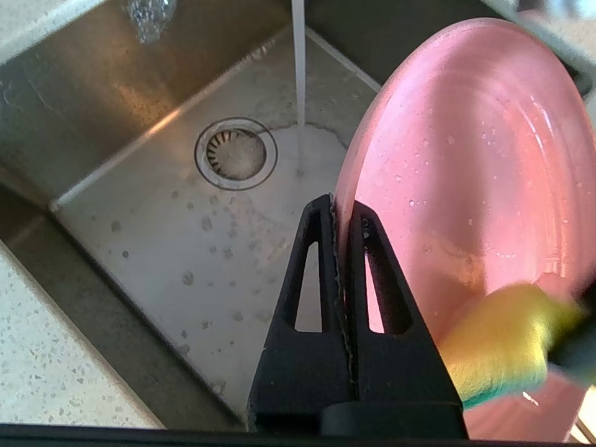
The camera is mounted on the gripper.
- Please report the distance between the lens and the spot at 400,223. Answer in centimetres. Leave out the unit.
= 17.6
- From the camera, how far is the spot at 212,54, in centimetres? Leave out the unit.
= 57.7
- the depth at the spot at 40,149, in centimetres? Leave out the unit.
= 45.8
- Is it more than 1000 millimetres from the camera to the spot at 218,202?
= No.
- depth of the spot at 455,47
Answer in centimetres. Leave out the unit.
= 16.4
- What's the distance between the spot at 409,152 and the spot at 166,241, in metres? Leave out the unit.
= 0.428
